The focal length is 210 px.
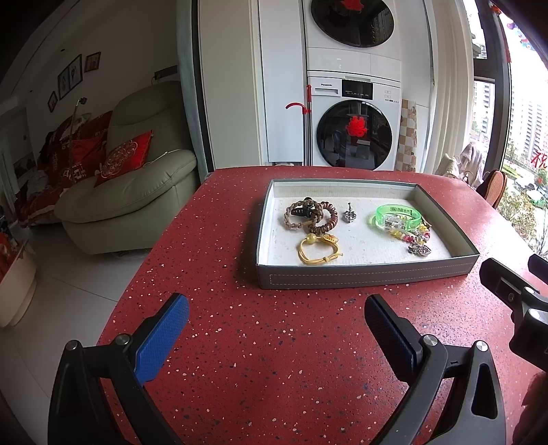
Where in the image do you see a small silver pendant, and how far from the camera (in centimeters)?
(349, 216), 31.2 centimeters

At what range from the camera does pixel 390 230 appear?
277 mm

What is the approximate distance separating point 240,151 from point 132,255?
2.998ft

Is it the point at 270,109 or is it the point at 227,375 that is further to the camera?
the point at 270,109

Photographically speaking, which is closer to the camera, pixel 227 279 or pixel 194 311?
pixel 194 311

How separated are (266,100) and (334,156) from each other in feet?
1.836

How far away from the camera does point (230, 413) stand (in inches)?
4.72

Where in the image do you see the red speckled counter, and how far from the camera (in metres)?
(239,360), 0.161 metres

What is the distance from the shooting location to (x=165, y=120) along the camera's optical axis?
115.3 cm

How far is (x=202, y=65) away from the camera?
738 mm

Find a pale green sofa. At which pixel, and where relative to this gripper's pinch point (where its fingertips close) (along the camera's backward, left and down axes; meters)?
(137, 191), offset (-0.654, 0.620, -0.225)

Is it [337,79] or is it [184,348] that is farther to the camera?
[337,79]

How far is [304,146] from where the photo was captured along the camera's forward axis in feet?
3.512

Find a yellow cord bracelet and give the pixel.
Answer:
[316,250]

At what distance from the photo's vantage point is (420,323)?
16.7cm

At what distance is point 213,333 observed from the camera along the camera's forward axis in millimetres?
184

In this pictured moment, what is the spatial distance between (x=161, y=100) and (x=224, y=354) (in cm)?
164.6

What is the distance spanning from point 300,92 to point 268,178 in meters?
0.952

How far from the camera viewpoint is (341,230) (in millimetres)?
294

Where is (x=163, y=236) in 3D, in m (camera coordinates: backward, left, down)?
(-0.318, 0.189, 0.004)

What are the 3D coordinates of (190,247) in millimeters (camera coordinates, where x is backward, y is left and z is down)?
(-292, 125, 20)
